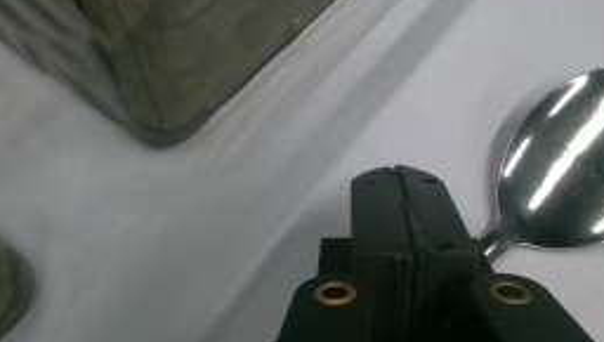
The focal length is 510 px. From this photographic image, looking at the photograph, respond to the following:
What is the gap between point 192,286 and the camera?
4.25 inches

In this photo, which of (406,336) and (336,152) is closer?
(406,336)

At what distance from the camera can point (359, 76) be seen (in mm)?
136

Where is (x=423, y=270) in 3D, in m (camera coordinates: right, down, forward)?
(0.017, 0.014, 0.072)

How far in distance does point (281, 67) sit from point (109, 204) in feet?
0.178

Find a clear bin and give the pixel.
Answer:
[189, 15]

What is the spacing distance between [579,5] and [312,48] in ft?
0.282

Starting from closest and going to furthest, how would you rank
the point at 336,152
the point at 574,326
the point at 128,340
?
the point at 574,326 → the point at 128,340 → the point at 336,152

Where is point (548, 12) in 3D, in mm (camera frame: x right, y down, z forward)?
(75, -48, 150)

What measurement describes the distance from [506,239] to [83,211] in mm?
94

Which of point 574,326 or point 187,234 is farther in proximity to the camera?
point 187,234

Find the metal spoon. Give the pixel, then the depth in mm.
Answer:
(593, 159), 109 mm

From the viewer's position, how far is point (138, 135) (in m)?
0.122

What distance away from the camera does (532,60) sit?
0.462 ft

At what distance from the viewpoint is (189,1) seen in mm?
95

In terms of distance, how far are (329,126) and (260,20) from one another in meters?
0.030

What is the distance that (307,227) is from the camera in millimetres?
115

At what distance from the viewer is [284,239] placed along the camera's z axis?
0.113m

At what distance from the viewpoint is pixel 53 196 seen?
11.7 cm
